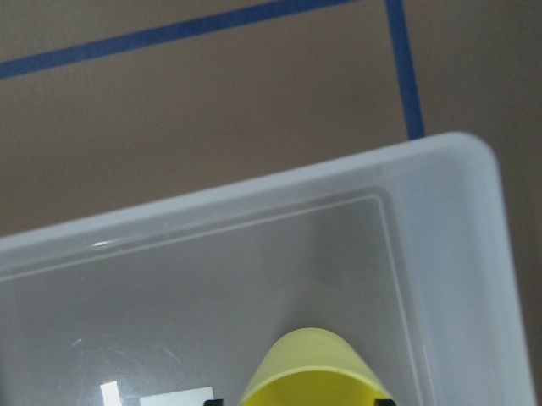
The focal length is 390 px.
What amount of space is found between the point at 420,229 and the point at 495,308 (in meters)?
0.065

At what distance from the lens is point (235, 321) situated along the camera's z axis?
0.233 m

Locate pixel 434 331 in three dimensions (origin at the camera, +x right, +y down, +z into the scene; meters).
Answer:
(0.091, 0.070, 0.219)

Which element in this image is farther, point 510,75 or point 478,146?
point 510,75

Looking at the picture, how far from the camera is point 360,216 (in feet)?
0.753

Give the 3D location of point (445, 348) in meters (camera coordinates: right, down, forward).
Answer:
(0.095, 0.078, 0.214)

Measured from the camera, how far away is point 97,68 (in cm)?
23.8

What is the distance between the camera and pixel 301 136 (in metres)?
0.233

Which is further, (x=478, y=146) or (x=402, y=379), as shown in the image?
(x=402, y=379)

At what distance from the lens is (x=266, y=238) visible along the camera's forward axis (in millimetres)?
232

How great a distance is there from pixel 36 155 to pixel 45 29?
0.077m

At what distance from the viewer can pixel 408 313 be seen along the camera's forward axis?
0.744 feet

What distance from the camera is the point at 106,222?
0.439 feet

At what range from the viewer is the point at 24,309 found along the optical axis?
23.9cm

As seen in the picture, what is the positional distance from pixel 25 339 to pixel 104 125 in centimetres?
13.9

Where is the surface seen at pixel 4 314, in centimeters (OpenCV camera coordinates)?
(-16.3, 6.7, 24.0)

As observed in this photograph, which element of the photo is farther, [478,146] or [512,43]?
[512,43]

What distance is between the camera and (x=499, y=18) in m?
0.226

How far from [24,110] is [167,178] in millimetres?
98

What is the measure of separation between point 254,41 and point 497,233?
0.171 meters
